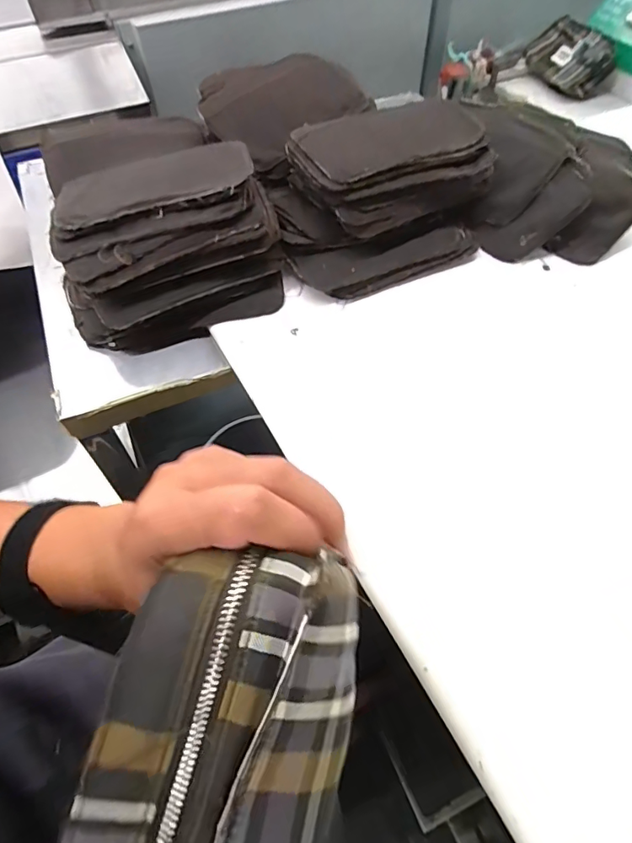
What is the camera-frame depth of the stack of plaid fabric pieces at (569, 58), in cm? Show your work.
Edge pixels: (539, 35), (606, 79)
Real size parallel to the image plane ≈ 18.7 cm
Size in pixels = √((606 − 539)² + (79 − 35)²) = 80 px
Focal length ≈ 480 px
Distance from the camera = focal length × real size / size in pixels = 480 × 18.7 / 80 = 112.2 cm
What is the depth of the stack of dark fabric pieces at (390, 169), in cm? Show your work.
Edge pixels: (295, 186), (489, 140)
Real size parallel to the image plane ≈ 22.8 cm
Size in pixels = √((489 − 295)² + (186 − 140)²) = 199 px
Distance from the camera = focal length × real size / size in pixels = 480 × 22.8 / 199 = 55.0 cm
